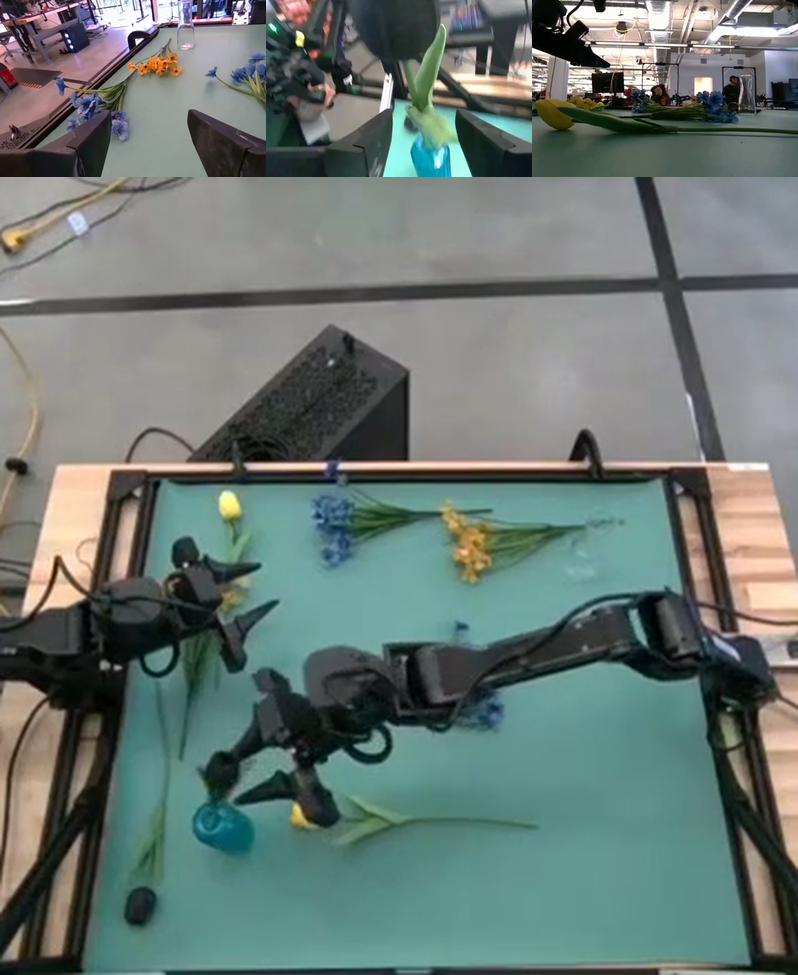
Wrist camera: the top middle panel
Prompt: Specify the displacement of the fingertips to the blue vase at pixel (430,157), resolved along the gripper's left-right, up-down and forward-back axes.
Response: 1.6 centimetres right / 11.0 centimetres down / 7.6 centimetres forward

